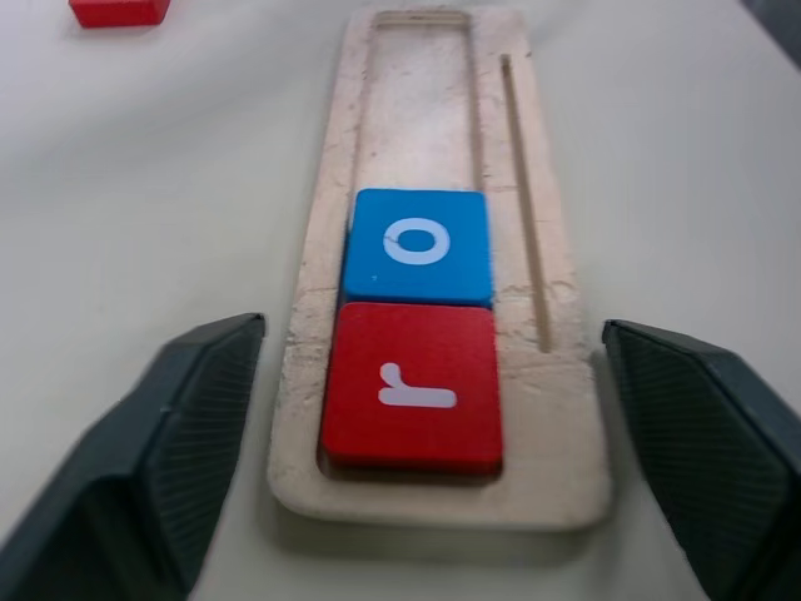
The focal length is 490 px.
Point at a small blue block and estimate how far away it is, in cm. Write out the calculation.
Position in the image: (418, 243)
Opposite edges: (349, 243), (489, 249)
Apparent size = sqrt((489 - 349)^2 + (249 - 243)^2) = 140 px
Physical size: about 2.9 cm
Depth = focal length * physical size / apparent size = 490 * 2.9 / 140 = 10.2 cm
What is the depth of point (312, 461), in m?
0.083
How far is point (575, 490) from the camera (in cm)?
8.0
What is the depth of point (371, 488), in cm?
8.0
